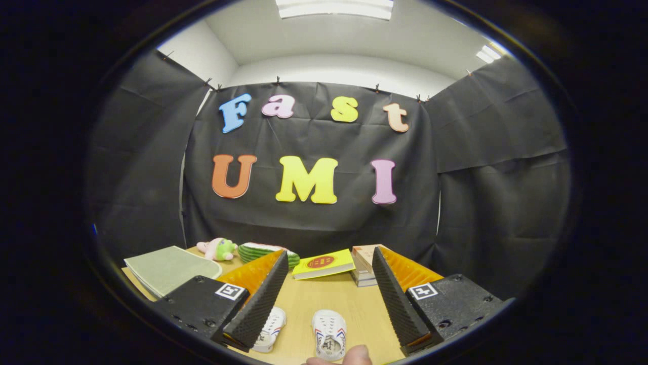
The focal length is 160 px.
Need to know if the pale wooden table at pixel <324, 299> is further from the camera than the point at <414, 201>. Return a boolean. False
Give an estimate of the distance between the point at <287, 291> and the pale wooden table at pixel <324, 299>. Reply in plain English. Roughly 0.142 m in a straight line.
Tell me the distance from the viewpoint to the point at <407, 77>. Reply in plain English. Looks like 1.031 m.
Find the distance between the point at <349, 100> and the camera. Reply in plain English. 0.947 m or so.
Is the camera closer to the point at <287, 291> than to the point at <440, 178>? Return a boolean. True
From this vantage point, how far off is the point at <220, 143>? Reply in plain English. Estimated at 0.869 m.
